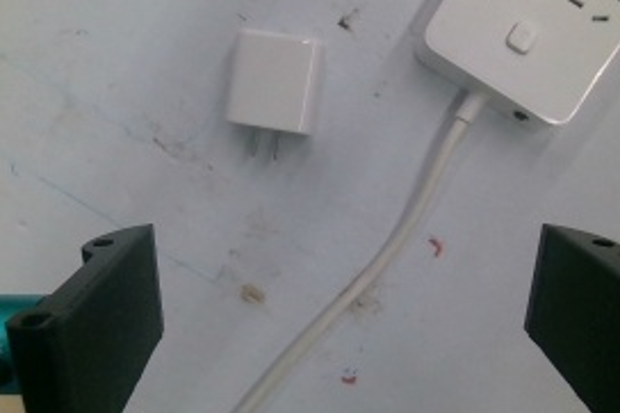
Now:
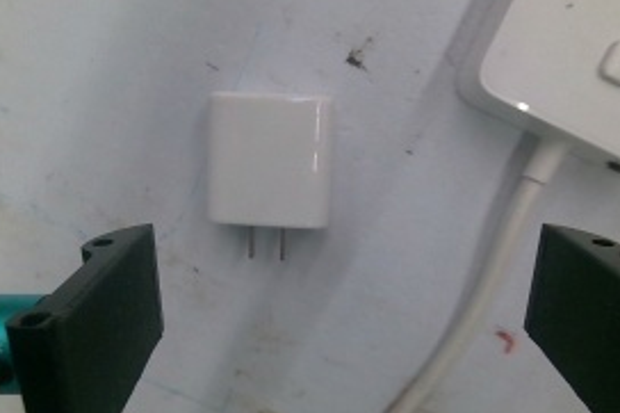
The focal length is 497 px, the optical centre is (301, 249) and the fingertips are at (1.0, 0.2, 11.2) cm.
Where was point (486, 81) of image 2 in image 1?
[429, 40]
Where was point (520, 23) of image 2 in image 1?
[455, 3]
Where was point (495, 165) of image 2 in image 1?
[438, 111]
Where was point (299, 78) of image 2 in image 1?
[303, 32]
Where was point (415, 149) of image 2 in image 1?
[382, 93]
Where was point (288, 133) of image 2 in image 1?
[290, 63]
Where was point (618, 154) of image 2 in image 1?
[519, 102]
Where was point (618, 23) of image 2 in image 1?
[521, 10]
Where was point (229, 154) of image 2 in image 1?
[246, 73]
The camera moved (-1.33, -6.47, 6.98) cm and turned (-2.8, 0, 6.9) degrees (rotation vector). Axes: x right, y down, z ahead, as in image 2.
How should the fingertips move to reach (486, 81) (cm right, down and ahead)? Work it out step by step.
In image 1: (429, 40)
Lens distortion: small
Without the rotation = (429, 40) rotated by (2.8, 0, -6.9) degrees = (404, -3)
Parallax in y = -3 − 81 = -84 px
Pixels from centre = -3 − 249 = -252 px
Depth = (focal length × move down − pixels from centre × move ahead) ÷ parallax = (497 × (-6.47) − (-252) × 6.98) ÷ (-84) = (-3215.59 − (-1758.96)) ÷ (-84) = -1456.63 ÷ (-84) = 17.3 cm
Right of the camera = (x − centre x) × depth ÷ focal length = (486 − 301) × 17.3 ÷ 497 = 6.4 cm
Down from the camera = (y − centre y) × depth ÷ focal length = (81 − 249) × 17.3 ÷ 497 = -5.8 cm
Offset = (right, down, depth) − fingertips = (6.4, -5.8, 17.3) − (1.0, 0.2, 11.2) = (5.4, -6.0, 6.1) cm
Between the fingers? no
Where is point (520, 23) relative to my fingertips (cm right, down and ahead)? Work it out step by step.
In image 1: (455, 3)
Lens distortion: small
Without the rotation = (455, 3) rotated by (2.8, 0, -6.9) degrees = (426, -45)
Parallax in x = 426 − 520 = -94 px
Pixels from centre = 426 − 301 = 125 px
Depth = (focal length × move right − pixels from centre × move ahead) ÷ parallax = (497 × (-1.33) − 125 × 6.98) ÷ (-94) = (-661.01 − 872.5) ÷ (-94) = -1533.51 ÷ (-94) = 16.3 cm
Right of the camera = (x − centre x) × depth ÷ focal length = (520 − 301) × 16.3 ÷ 497 = 7.2 cm
Down from the camera = (y − centre y) × depth ÷ focal length = (23 − 249) × 16.3 ÷ 497 = -7.4 cm
Offset = (right, down, depth) − fingertips = (7.2, -7.4, 16.3) − (1.0, 0.2, 11.2) = (6.2, -7.6, 5.1) cm
Between the fingers? no
